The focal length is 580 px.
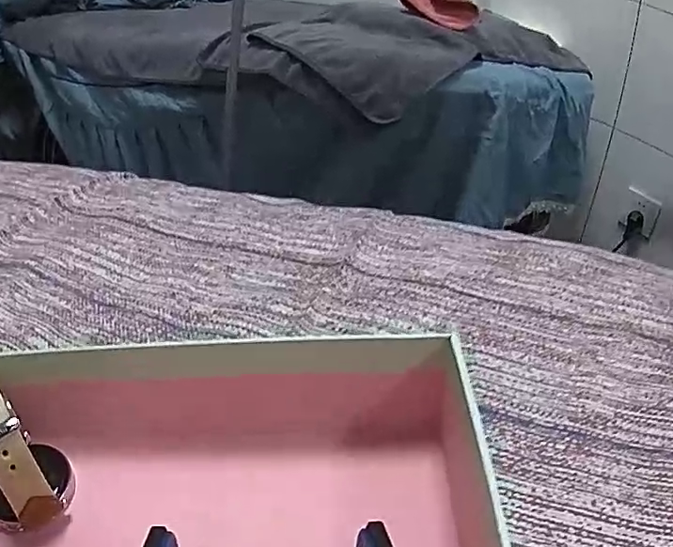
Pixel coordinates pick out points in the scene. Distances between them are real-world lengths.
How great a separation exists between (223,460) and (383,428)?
6.5 cm

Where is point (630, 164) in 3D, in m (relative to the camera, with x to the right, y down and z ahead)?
(0.655, -0.269, 1.163)

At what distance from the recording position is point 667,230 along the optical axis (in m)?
1.140

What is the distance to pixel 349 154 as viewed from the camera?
31.79 inches

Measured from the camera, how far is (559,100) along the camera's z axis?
88.5 cm

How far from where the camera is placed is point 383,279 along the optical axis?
0.325 metres

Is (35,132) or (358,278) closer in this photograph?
(358,278)

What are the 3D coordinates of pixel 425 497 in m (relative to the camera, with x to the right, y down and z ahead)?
(0.034, 0.080, 0.198)

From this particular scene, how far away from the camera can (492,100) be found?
2.512 ft

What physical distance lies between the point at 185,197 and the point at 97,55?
3.278 ft

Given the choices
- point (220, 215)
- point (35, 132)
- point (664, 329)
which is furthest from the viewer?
point (35, 132)

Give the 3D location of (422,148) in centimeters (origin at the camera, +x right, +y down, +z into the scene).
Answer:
(12.1, -17.7, 79.0)

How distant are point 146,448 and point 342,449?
0.262 ft

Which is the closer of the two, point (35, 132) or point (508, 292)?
point (508, 292)

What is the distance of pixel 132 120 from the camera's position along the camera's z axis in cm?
112.1

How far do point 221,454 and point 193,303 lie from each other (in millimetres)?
113

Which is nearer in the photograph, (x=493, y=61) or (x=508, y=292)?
(x=508, y=292)

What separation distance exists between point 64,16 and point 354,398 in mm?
1698

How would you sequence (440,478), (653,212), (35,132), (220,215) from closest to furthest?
(440,478) → (220,215) → (653,212) → (35,132)

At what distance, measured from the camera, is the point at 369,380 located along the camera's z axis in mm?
210

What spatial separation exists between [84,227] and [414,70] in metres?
0.518

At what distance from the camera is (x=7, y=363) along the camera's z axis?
0.200 m

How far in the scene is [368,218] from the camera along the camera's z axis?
0.402 meters
